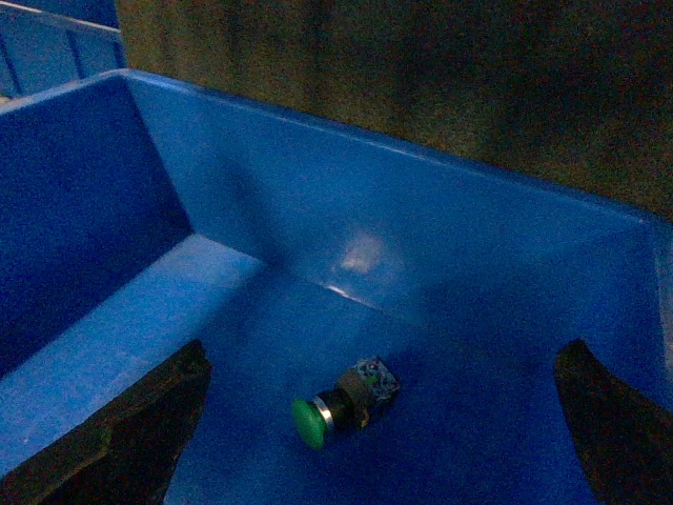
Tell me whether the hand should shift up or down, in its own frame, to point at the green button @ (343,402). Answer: down
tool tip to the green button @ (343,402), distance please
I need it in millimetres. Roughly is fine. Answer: 216 millimeters
